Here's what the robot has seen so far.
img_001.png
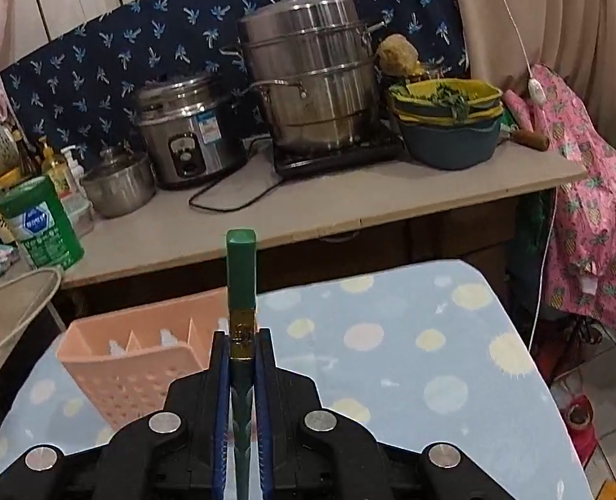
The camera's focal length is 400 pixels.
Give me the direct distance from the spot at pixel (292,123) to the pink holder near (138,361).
Taking depth into account, the spot at pixel (292,123) and the pink holder near (138,361) are 636 millimetres apart.
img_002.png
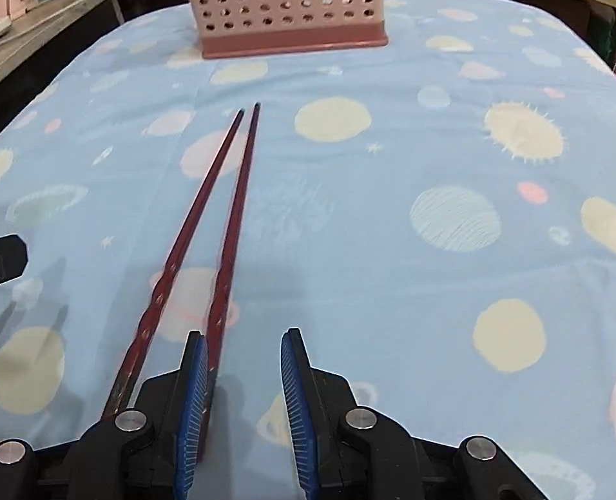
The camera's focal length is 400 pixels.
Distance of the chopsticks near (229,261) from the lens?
The chopsticks near (229,261) have a depth from the camera of 196 millimetres.
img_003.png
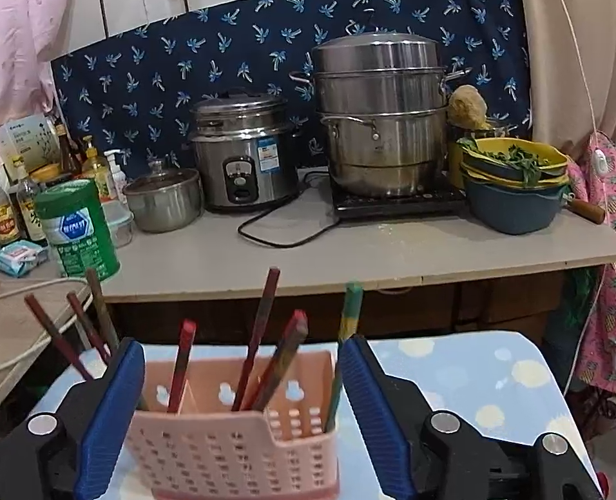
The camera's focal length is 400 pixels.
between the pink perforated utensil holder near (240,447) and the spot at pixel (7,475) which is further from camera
Checking the pink perforated utensil holder near (240,447) against the spot at pixel (7,475), the farther from the camera turns out to be the pink perforated utensil holder near (240,447).
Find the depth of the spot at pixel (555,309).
The camera sees the spot at pixel (555,309) at a depth of 796 millimetres.
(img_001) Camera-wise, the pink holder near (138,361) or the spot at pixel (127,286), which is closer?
Weighing the pink holder near (138,361) against the spot at pixel (127,286) for camera distance, the nearer is the pink holder near (138,361).
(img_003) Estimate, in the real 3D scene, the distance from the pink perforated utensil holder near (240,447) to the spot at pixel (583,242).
As the crow flies, the pink perforated utensil holder near (240,447) to the spot at pixel (583,242) is 733 millimetres.
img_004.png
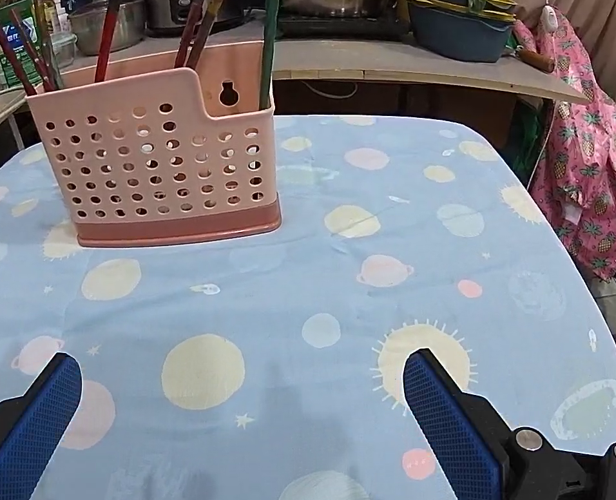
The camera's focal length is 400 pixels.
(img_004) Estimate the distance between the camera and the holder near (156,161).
In camera coordinates, the holder near (156,161) has a depth of 277 millimetres.
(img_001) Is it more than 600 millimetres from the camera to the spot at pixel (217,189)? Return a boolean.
true
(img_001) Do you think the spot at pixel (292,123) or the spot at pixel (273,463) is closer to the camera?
Measured from the camera, the closer of the spot at pixel (292,123) and the spot at pixel (273,463) is the spot at pixel (273,463).
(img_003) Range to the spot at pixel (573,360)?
The spot at pixel (573,360) appears at a camera distance of 783 millimetres.
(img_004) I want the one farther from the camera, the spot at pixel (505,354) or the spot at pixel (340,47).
Looking at the spot at pixel (505,354) and the spot at pixel (340,47), the one further back is the spot at pixel (340,47).
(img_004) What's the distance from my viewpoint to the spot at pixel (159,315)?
Measured from the camera, the spot at pixel (159,315) is 265 millimetres away.
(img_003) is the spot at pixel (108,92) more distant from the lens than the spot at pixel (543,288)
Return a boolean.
true
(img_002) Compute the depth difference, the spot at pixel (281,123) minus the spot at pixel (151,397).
Compared with the spot at pixel (151,397), the spot at pixel (281,123) is farther from the lens by 189 millimetres.
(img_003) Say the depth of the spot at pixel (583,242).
The estimated depth of the spot at pixel (583,242) from the camera is 662 millimetres.
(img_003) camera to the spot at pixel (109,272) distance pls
Relative to the camera, the spot at pixel (109,272) sits at a depth of 697 millimetres.
